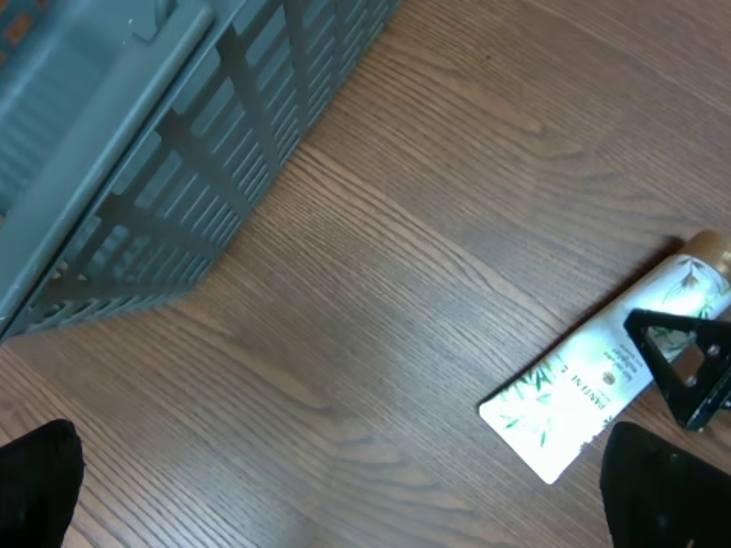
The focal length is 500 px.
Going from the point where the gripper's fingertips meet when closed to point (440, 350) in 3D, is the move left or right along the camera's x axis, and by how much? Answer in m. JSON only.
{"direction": "right", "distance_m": 0.066}

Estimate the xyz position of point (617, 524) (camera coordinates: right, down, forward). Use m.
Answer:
(0.043, 0.043, 0.087)

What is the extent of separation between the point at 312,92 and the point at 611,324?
0.268m

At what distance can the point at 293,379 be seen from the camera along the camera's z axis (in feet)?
1.284

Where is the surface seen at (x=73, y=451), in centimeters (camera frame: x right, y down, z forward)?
(-5.3, 3.2, 8.6)

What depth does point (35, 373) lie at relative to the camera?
39.1 centimetres

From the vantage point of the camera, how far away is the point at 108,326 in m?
0.394

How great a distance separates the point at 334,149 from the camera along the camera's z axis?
411 millimetres

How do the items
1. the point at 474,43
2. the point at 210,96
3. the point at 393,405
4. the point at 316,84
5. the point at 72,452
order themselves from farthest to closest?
the point at 474,43, the point at 393,405, the point at 316,84, the point at 210,96, the point at 72,452

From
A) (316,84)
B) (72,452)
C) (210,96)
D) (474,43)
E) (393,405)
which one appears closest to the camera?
(72,452)

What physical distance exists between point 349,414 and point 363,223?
15.3cm

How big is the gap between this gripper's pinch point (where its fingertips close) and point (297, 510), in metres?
0.327

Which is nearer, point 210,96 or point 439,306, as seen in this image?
point 210,96

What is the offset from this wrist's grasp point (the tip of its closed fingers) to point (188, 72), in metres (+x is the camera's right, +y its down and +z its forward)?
(-0.047, -0.095, 0.051)

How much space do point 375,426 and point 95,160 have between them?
30.7 cm

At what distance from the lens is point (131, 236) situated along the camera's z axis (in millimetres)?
200

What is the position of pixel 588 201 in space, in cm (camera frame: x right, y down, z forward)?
(17.8, -5.8, 40.7)

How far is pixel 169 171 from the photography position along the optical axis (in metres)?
0.198

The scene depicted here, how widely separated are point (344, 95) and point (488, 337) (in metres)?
0.231

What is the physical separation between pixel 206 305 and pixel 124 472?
5.89 inches

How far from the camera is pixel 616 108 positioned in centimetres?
41.5

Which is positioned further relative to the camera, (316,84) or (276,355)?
(276,355)

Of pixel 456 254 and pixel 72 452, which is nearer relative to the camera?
pixel 72 452

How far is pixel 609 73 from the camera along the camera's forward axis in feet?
1.373

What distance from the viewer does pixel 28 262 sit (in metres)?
0.131

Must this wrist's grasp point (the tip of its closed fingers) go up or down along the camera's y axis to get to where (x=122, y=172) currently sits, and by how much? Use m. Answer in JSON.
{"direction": "up", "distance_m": 0.066}

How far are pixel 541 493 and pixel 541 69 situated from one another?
13.39 inches
